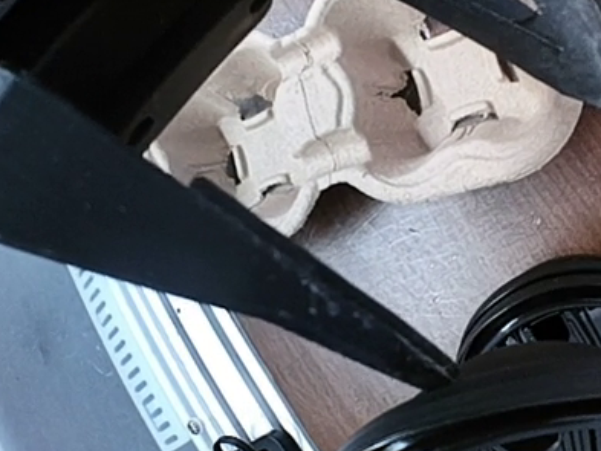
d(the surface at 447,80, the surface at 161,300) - 8.8 inches
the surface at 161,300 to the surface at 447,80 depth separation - 4.5 inches
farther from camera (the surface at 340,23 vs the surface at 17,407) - the surface at 17,407
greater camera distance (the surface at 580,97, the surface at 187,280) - the surface at 580,97
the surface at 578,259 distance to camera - 7.5 inches
